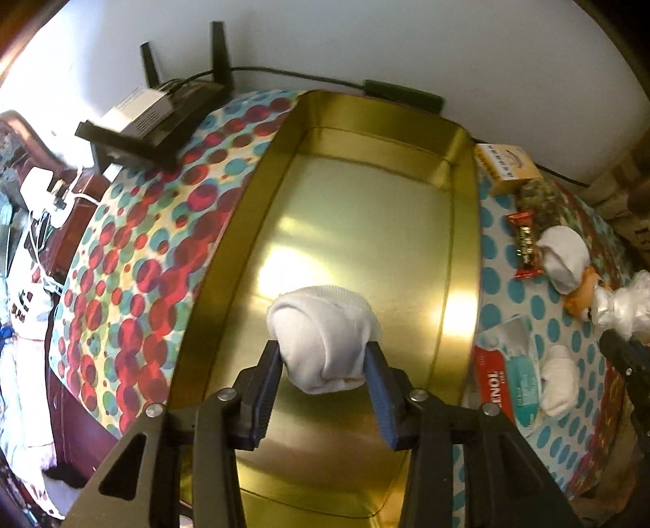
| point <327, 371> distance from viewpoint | 4.4 in. |
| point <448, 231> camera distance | 7.4 in. |
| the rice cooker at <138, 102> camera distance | Not in this picture. |
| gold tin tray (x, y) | <463, 228> |
